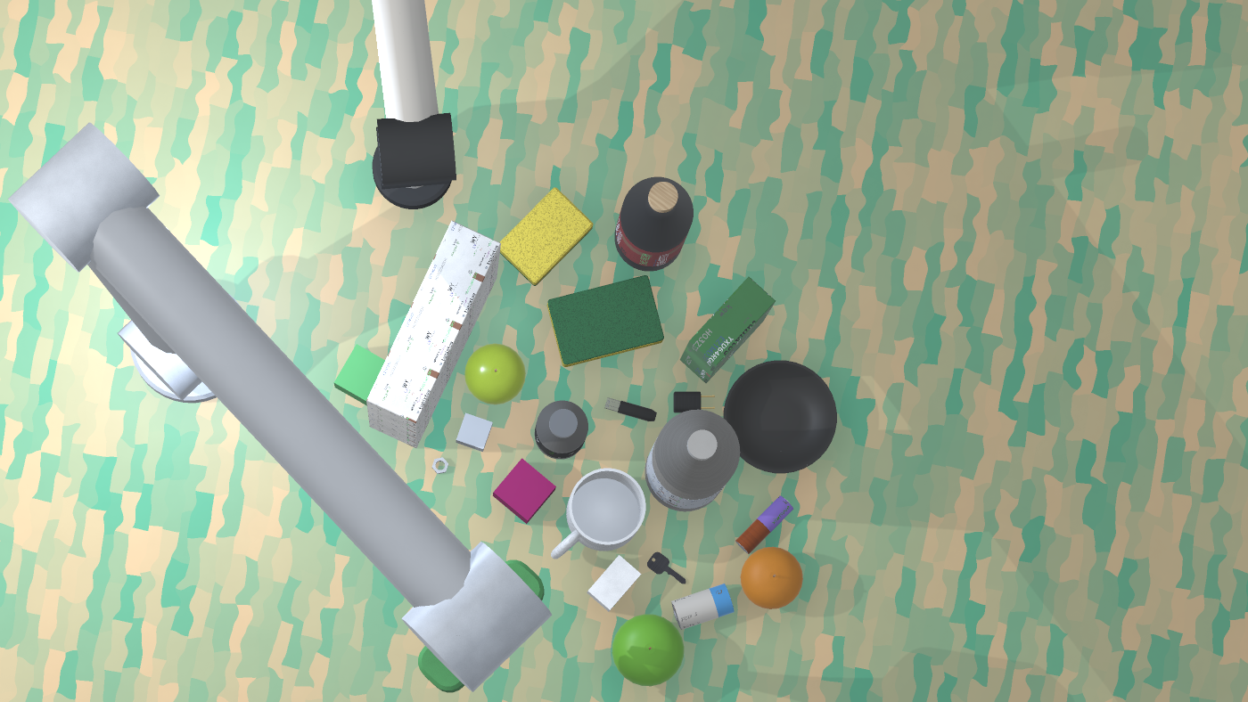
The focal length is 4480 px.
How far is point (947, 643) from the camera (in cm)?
488.1
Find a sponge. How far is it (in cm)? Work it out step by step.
Position in the image: (545, 236)
Opposite edges: (515, 266), (574, 206)
Apparent size = sqrt((574 - 515)**2 + (266 - 206)**2) = 84 px
True size ~ 9.3 cm
Distance from the camera = focal length * true size / apparent size = 4480 * 9.3 / 84 = 496.0 cm
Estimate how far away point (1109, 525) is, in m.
4.904
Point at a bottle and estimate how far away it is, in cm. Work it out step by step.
Position in the image: (692, 460)
Opposite edges: (659, 436), (724, 485)
Apparent size = sqrt((724 - 659)**2 + (485 - 436)**2) = 81 px
True size ~ 8.5 cm
Distance from the camera = focal length * true size / apparent size = 4480 * 8.5 / 81 = 470.1 cm
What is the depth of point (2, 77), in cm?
490.8
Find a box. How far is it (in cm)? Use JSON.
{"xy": [727, 330], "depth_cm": 473.0}
